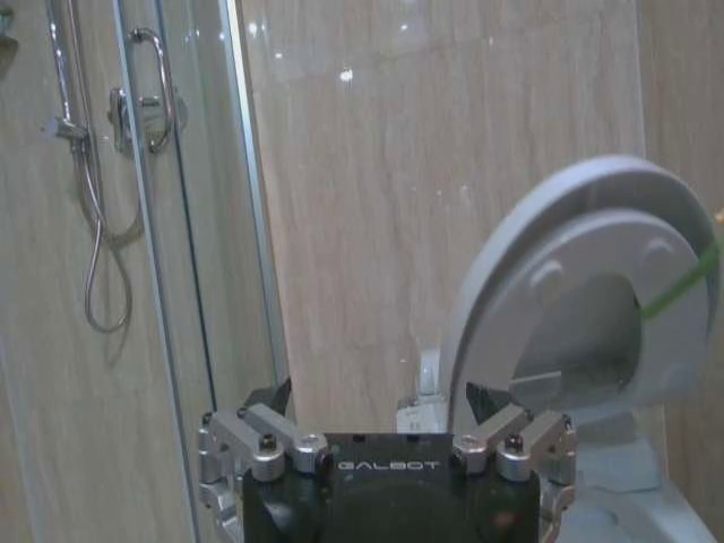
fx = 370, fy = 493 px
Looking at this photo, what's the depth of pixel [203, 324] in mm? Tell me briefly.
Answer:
Along the camera's viewing axis, pixel [203, 324] is 765 millimeters out.
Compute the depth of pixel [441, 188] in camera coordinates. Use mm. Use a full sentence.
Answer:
Relative to the camera, pixel [441, 188] sits at a depth of 1055 millimeters.
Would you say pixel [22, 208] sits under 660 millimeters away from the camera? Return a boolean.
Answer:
false
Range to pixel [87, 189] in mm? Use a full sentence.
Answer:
From where the picture was taken, pixel [87, 189] is about 1122 millimeters away.
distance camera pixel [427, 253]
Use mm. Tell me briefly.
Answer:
The distance from the camera to pixel [427, 253] is 1071 millimeters.
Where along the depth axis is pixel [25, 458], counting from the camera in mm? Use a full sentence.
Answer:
From the viewpoint of this photo, pixel [25, 458] is 1170 millimeters away.
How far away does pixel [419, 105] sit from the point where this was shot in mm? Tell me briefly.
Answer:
The distance from the camera to pixel [419, 105] is 1041 millimeters.
